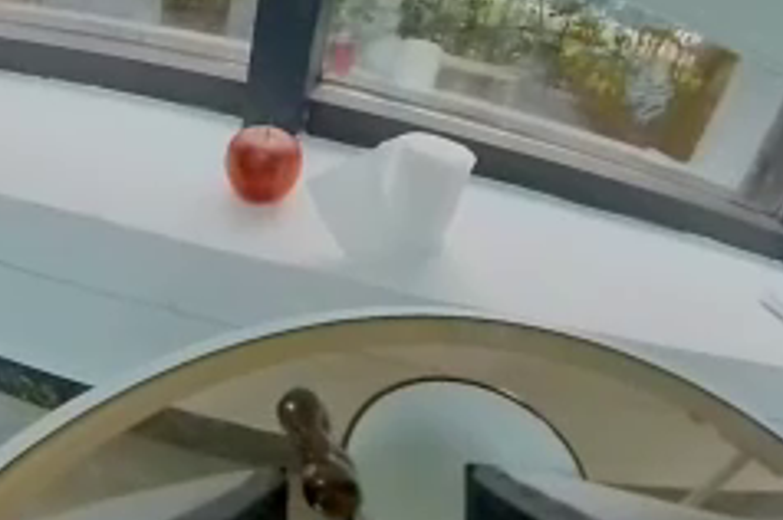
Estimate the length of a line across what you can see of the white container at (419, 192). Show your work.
Actual size ≈ 12.1 cm
Opposite edges: (426, 133), (426, 251)
Size in the image = 251 - 133 = 118 px
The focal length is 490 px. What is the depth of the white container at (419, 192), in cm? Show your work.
Distance from the camera = focal length · actual size / size in the image = 490 · 12.1 / 118 = 50.2 cm
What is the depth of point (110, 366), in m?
0.531
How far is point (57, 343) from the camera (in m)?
0.521
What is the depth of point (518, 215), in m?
0.634
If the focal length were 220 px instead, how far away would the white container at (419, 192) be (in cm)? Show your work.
Distance from the camera = focal length · actual size / size in the image = 220 · 12.1 / 118 = 22.6 cm
